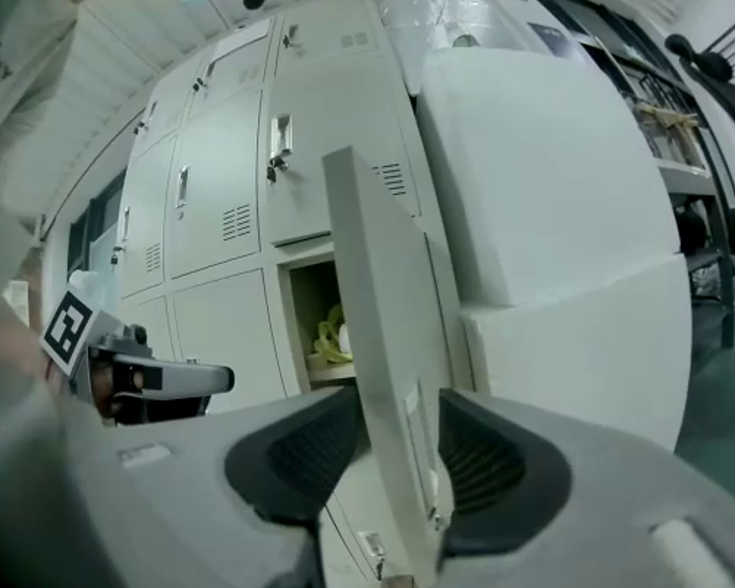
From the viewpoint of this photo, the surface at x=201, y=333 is 0.418 m away.
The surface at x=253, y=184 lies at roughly 0.395 m from the camera.
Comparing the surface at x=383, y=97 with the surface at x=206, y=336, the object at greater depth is the surface at x=206, y=336.
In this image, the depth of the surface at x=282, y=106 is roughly 0.381 m.
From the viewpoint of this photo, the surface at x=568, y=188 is 0.244 m away.
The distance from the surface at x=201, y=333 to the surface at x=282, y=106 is 0.511 m.
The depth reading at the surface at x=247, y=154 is 0.399 m.
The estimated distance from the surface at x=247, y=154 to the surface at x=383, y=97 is 0.307 m.
